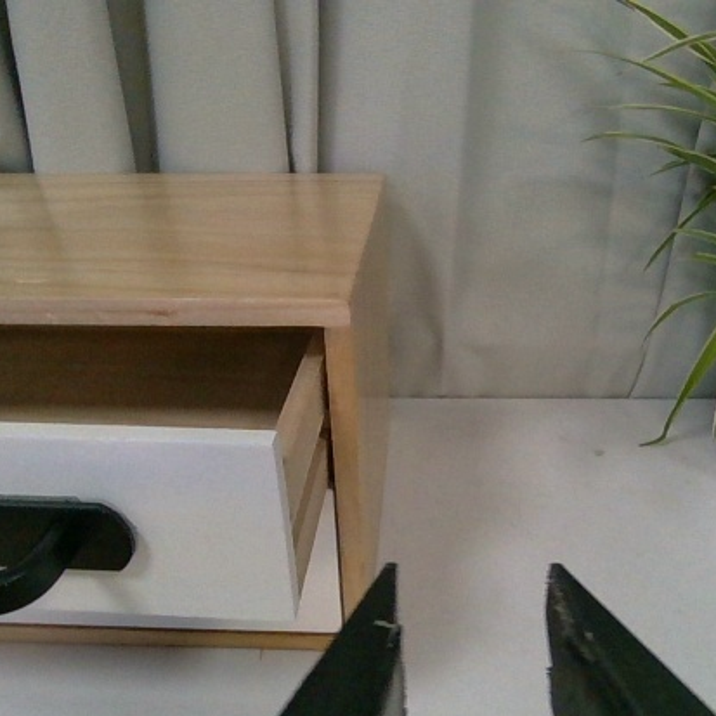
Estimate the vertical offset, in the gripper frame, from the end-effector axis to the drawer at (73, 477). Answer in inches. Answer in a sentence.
The up/down move of the end effector in its own frame that lines it up with the drawer at (73, 477) is 2.2 in down.
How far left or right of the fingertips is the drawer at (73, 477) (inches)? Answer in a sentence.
Measured left/right from the fingertips, the drawer at (73, 477) sits 4.5 in to the left.
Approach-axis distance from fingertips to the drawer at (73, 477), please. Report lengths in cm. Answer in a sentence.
In the gripper's forward direction, the gap from the tips to the drawer at (73, 477) measures 10.8 cm.
